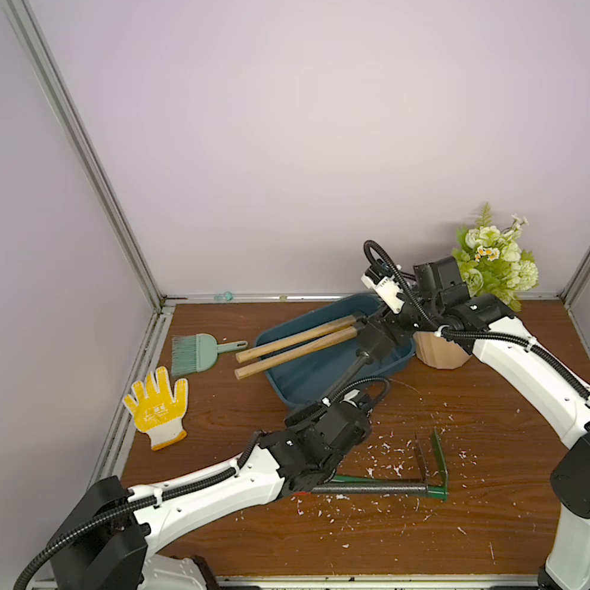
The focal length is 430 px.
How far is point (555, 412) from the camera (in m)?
0.516
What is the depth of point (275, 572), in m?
0.793
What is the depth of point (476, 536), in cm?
83.0
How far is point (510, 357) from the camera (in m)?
0.557
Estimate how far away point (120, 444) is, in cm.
98.4
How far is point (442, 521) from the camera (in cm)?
84.7
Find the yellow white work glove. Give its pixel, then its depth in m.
(159, 413), 1.004 m
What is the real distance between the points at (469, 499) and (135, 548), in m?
0.664
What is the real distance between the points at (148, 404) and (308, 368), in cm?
39.3
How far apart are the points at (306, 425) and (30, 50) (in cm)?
81.6
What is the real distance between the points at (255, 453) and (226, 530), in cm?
37.6
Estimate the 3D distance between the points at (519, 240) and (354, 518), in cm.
64.6
